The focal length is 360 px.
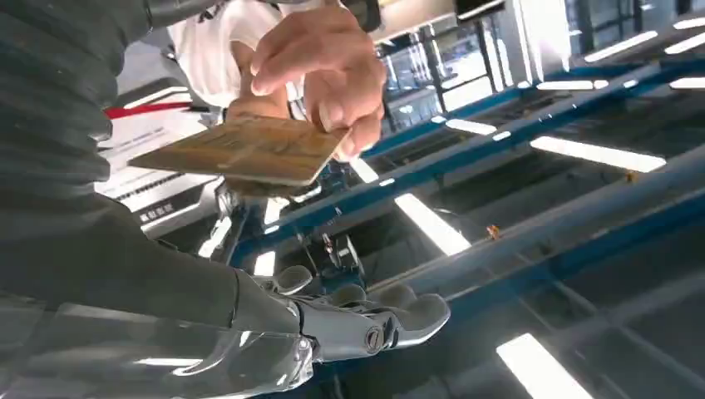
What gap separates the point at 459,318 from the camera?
7.416 ft

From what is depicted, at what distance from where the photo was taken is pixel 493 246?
7.915ft

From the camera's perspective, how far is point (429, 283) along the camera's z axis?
2485mm

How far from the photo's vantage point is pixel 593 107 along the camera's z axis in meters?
3.685

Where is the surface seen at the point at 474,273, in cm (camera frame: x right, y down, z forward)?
(84.8, 49.6, 250.4)

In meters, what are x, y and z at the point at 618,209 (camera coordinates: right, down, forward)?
(1.793, 0.048, 2.406)

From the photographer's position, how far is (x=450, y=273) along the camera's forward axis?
97.32 inches

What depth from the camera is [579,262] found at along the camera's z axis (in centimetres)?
227.8

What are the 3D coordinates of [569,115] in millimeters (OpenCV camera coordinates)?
(2256, -899, 3722)

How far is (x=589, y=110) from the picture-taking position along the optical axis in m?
3.707

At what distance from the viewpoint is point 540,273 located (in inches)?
88.59

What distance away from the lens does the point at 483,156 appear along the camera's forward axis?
377.0 cm
